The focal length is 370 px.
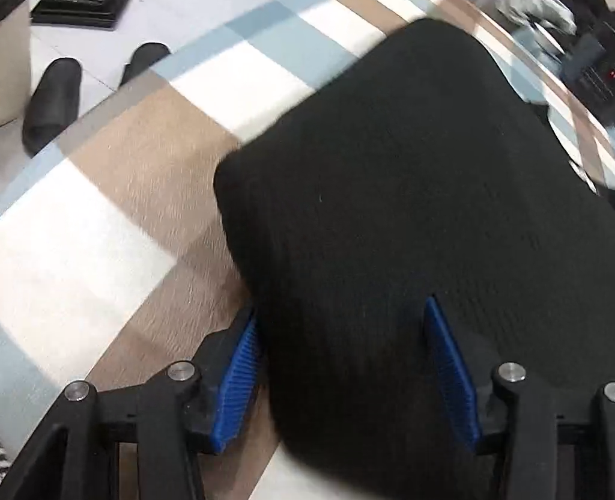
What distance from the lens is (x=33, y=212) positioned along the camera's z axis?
133 mm

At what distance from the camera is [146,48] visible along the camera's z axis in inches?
32.63

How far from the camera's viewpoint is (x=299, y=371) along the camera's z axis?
0.127 metres

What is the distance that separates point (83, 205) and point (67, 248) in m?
0.022

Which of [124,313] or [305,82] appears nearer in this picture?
[124,313]

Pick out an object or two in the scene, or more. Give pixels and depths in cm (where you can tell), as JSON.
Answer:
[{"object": "black knit garment", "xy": [448, 188]}, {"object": "checked cloth", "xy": [118, 164], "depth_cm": 16.0}]

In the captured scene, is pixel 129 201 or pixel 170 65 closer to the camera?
pixel 129 201

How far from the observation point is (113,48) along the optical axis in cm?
83.2

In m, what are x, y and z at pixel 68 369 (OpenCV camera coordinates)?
(-0.093, 0.048, 0.118)

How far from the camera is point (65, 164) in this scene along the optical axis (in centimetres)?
14.8

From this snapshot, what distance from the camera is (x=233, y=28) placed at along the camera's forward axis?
239 mm

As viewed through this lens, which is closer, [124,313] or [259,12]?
[124,313]

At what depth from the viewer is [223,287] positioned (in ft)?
0.514

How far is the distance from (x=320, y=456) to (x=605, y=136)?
2.428ft

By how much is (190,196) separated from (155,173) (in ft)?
0.069

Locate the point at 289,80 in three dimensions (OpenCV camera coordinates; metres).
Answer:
(-0.014, -0.112, 0.230)

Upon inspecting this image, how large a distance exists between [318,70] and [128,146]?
0.478 ft

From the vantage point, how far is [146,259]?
0.491 ft
